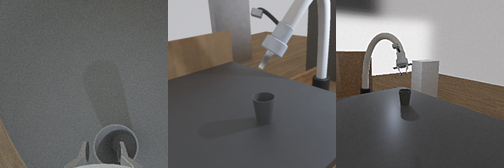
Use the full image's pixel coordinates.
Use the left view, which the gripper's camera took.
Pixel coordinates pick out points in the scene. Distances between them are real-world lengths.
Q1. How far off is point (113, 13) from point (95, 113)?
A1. ~359 mm

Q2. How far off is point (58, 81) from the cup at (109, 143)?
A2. ~255 mm

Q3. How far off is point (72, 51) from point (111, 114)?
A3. ~253 mm

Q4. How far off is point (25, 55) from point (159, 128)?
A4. ~568 mm

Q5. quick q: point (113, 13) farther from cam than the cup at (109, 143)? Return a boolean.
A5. true

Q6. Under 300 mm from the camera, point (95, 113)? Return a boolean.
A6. false

